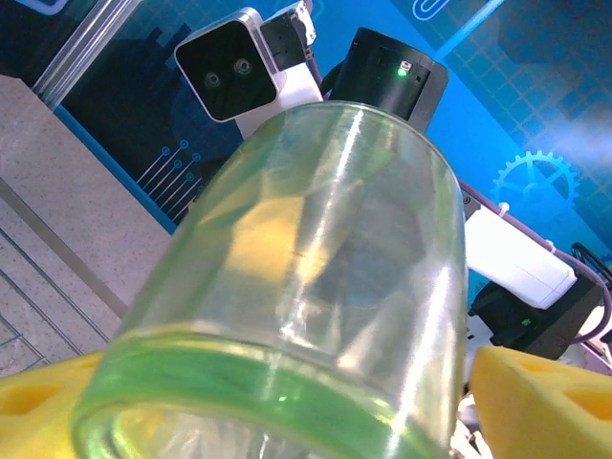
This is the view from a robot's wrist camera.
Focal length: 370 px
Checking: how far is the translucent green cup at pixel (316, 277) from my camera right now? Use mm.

Estimated at 63 mm.

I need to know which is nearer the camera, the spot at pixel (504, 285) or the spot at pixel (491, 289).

The spot at pixel (504, 285) is closer.

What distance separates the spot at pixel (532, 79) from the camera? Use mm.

The camera is 667 mm from the spot at pixel (532, 79).

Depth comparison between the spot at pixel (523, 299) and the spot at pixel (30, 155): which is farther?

That's the spot at pixel (30, 155).

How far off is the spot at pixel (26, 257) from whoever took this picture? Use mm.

Approximately 438 mm.

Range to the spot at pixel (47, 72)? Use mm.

Estimated at 732 mm.

